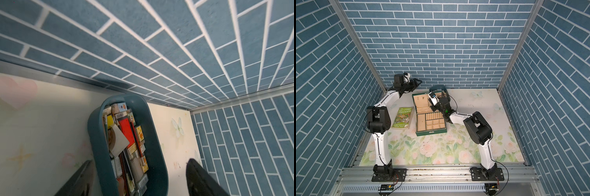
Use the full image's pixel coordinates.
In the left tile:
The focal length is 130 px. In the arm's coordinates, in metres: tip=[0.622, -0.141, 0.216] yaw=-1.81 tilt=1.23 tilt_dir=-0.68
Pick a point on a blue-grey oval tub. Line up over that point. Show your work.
Blue-grey oval tub: pixel (98, 144)
Spot straight below the gripper: (41, 168)
Offset right in the picture: about 0.068 m
Offset up in the picture: about 0.036 m
Picture right, in the arm's axes = (cos(yaw), sin(yaw)) = (cos(-1.81), sin(-1.81)) = (-0.237, -0.972)
Picture up, in the arm's axes = (-sin(yaw), cos(yaw)) = (0.972, -0.237)
Move = offset right * picture right + offset up * picture up = 0.068 * (-0.237, -0.972) + 0.036 * (0.972, -0.237) = (0.019, -0.075) m
New position = tip + move = (0.622, -0.141) + (0.019, -0.075) = (0.641, -0.216) m
Distance to move = sqrt(0.019^2 + (-0.075)^2) = 0.077 m
Lined up already (within 0.02 m)? 0.077 >= 0.02, so no
